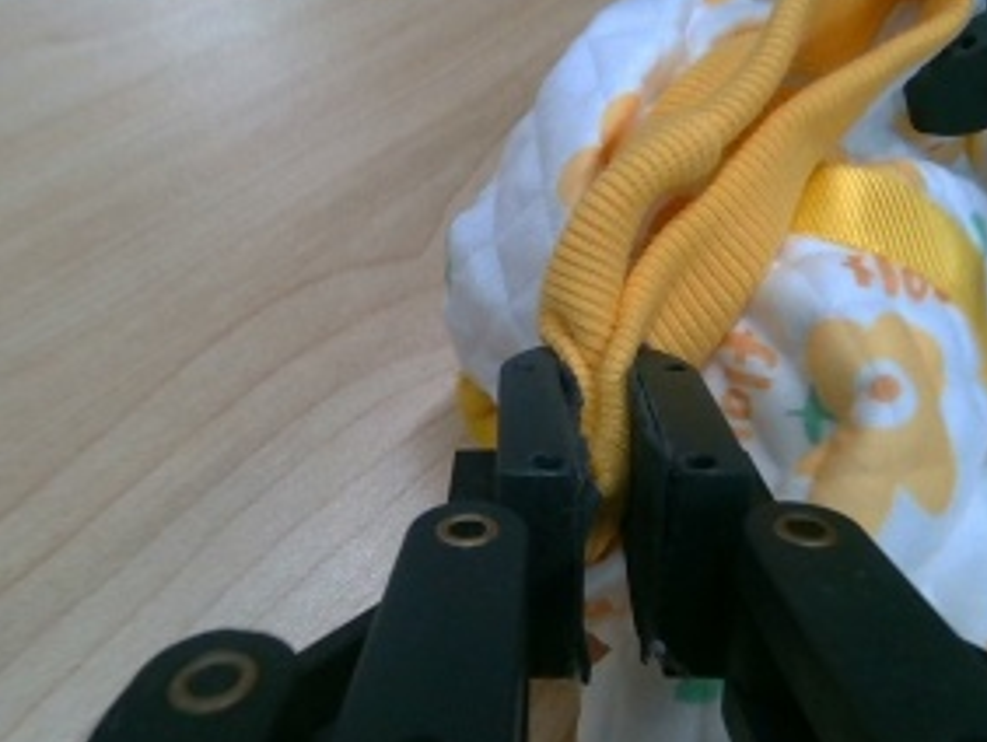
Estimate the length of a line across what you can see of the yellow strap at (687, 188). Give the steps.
Actual size ≈ 2.5 cm
Edges: (623, 144), (779, 250)
Size in the image = √((779 - 623)² + (250 - 144)²) = 189 px
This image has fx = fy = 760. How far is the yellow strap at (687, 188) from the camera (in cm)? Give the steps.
Distance from the camera = focal length × actual size / size in the image = 760 × 2.5 / 189 = 10.1 cm
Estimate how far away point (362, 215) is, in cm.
18.1
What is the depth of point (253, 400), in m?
0.15
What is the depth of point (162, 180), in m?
0.18
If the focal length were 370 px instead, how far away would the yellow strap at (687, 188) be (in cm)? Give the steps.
Distance from the camera = focal length × actual size / size in the image = 370 × 2.5 / 189 = 4.9 cm
